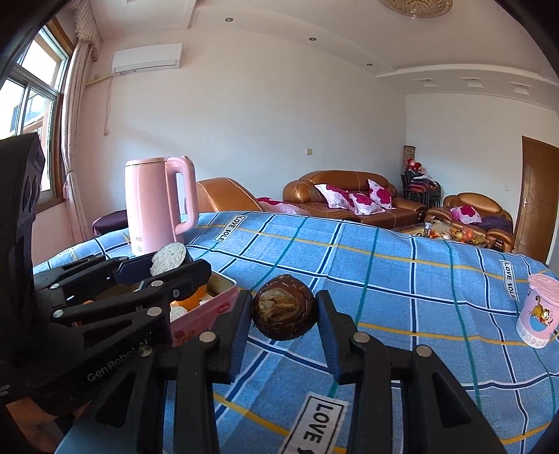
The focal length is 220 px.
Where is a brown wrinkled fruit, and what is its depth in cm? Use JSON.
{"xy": [285, 307], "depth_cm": 10.6}
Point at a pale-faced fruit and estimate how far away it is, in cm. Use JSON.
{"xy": [168, 258], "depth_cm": 13.6}
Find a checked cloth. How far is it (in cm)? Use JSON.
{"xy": [384, 279], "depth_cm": 30.8}
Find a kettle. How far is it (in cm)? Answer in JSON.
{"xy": [157, 203], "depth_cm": 39.2}
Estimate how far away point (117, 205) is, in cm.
177.6
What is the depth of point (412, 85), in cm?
274.6
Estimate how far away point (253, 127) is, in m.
2.261
